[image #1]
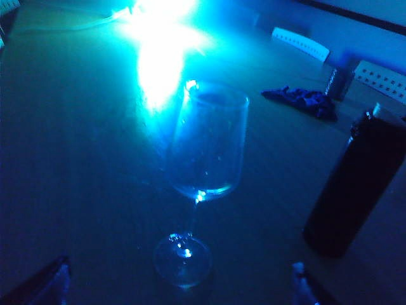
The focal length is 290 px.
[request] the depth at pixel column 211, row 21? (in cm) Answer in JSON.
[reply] {"answer_cm": 196.2}
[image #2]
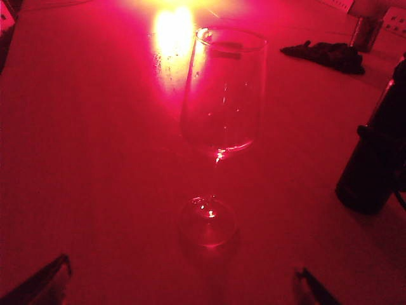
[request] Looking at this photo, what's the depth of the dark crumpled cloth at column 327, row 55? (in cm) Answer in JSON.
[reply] {"answer_cm": 82.2}
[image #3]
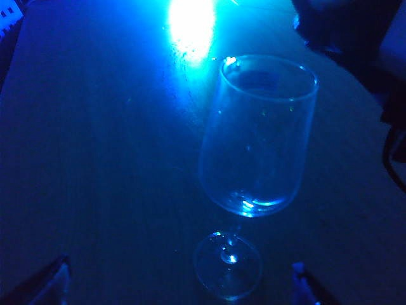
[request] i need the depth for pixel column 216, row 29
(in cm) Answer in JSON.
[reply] {"answer_cm": 85.7}
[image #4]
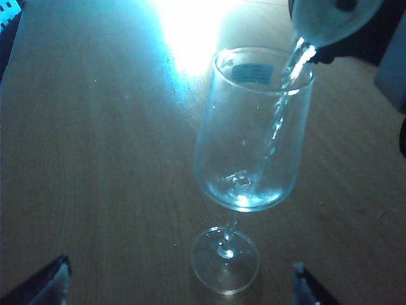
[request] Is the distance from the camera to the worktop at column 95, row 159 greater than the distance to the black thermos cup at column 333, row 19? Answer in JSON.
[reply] {"answer": true}
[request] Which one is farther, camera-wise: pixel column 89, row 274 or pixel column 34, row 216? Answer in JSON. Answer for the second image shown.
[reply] {"answer": "pixel column 34, row 216"}
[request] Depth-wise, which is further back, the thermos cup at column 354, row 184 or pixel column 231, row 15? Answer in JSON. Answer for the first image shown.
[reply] {"answer": "pixel column 231, row 15"}
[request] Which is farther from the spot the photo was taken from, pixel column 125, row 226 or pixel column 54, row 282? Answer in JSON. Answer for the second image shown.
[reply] {"answer": "pixel column 125, row 226"}
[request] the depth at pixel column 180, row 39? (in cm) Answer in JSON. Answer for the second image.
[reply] {"answer_cm": 89.5}
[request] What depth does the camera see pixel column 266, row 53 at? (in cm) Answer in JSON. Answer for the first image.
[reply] {"answer_cm": 143.2}
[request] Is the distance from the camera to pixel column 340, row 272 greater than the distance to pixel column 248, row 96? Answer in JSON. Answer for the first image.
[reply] {"answer": false}
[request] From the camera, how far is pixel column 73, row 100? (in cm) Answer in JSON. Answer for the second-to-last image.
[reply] {"answer_cm": 53.7}
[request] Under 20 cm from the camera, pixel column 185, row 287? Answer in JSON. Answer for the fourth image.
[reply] {"answer": false}
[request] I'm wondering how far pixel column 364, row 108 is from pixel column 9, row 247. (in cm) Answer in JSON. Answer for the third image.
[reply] {"answer_cm": 62.3}
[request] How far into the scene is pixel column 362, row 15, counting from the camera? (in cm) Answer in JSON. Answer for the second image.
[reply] {"answer_cm": 93.9}
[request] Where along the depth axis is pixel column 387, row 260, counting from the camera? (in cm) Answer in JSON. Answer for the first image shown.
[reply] {"answer_cm": 42.8}
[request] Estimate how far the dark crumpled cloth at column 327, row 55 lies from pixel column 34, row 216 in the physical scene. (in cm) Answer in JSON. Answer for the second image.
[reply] {"answer_cm": 80.5}
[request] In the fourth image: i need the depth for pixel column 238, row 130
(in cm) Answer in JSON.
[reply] {"answer_cm": 17.1}
